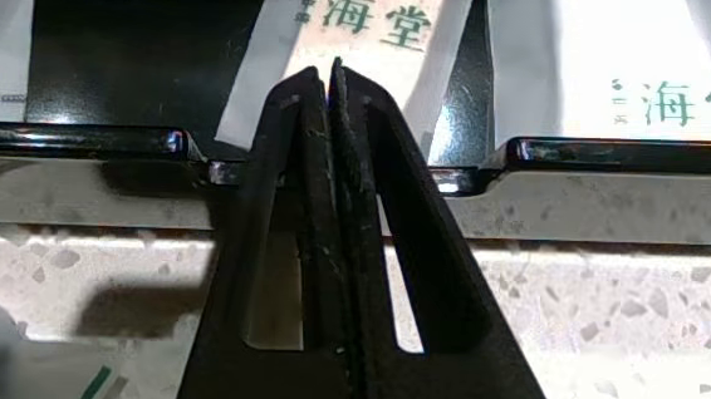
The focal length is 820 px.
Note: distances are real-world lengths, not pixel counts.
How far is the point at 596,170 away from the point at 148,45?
9.7 cm

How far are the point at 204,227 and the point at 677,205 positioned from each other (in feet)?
0.267

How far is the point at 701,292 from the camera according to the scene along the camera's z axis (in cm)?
16.2

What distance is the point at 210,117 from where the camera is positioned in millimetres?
169

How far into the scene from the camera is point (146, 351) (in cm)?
14.9

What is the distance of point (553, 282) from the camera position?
160 mm

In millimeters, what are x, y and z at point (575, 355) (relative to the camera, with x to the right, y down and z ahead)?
(39, 28, 156)

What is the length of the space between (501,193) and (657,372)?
0.169 ft

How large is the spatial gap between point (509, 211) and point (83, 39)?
9.6 cm

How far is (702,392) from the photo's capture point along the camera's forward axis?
15.6 cm

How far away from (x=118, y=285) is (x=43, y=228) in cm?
1.9

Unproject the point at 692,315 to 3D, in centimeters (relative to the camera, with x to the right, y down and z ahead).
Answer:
(6.2, 2.1, 16.1)

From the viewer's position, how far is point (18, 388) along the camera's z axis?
134 millimetres

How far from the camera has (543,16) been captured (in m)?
0.156

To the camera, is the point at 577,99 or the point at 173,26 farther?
the point at 173,26

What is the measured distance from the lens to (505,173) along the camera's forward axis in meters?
0.123

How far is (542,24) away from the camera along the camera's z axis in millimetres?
155

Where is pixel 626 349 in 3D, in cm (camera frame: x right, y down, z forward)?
(4.9, 2.7, 15.7)

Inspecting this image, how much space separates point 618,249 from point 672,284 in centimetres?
1.1
